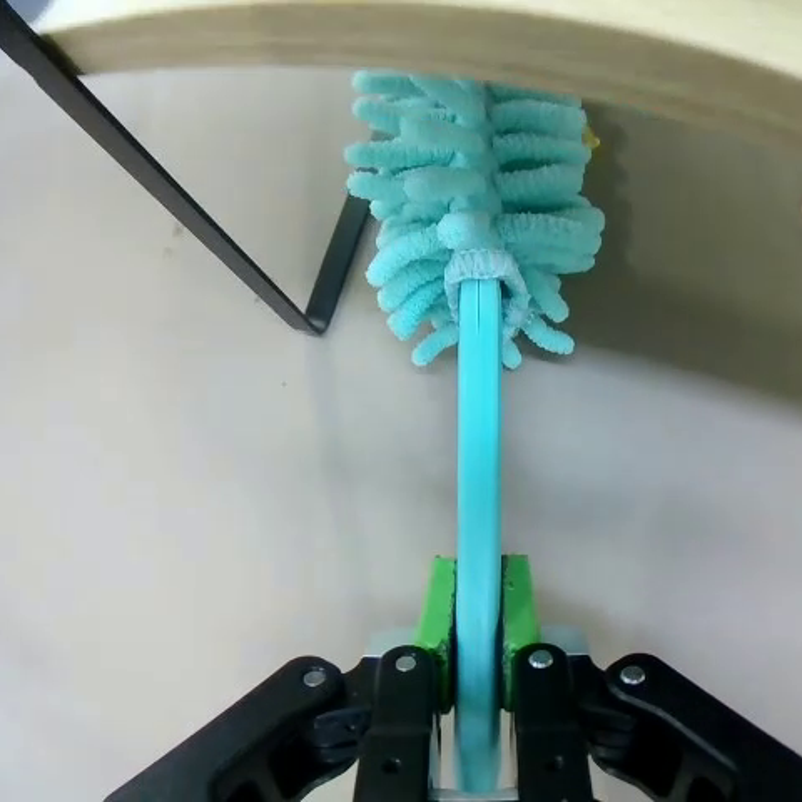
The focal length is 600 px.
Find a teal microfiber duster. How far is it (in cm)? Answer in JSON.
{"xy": [472, 171], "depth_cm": 13.6}
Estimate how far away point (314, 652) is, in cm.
21.0
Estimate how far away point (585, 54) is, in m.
0.065
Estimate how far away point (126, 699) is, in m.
0.216
